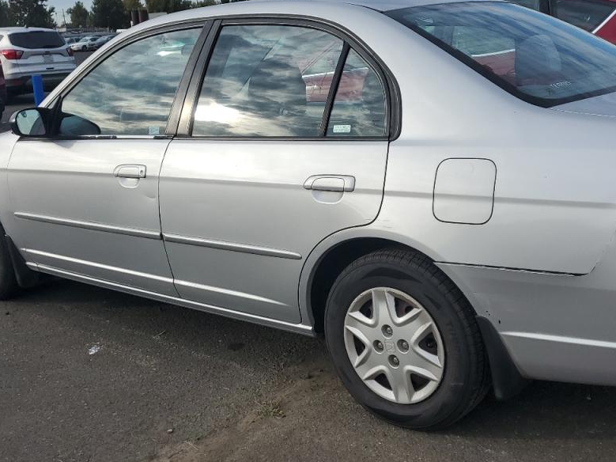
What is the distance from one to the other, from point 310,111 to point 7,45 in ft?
52.6

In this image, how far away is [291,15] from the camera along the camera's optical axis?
3650 mm

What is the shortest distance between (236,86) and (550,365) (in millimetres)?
1781

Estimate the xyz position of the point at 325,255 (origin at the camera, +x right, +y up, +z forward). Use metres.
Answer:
(0.07, -0.09, 3.36)

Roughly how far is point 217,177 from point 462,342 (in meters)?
1.27

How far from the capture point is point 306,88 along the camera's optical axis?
351 centimetres

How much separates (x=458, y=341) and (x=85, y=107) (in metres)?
2.39

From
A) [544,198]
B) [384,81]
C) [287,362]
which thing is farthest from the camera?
[287,362]

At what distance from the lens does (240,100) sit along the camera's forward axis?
12.2ft

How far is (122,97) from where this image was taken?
13.9 ft

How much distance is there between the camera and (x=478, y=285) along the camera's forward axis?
2938 mm

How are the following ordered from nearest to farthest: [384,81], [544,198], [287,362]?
[544,198], [384,81], [287,362]

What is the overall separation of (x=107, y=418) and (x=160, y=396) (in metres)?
0.26

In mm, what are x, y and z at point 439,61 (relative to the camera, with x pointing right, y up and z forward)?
(479, 618, 3160)

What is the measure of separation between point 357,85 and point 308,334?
1044mm

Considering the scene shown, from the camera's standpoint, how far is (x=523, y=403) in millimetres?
3477

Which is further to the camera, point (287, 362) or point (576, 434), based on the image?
point (287, 362)

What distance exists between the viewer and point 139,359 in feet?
13.9

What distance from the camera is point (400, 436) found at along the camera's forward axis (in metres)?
3.30

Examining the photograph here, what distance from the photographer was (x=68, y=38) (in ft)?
149

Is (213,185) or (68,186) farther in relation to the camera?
(68,186)

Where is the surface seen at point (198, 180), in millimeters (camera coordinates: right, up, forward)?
(-466, 213, 3714)

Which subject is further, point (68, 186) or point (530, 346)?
point (68, 186)
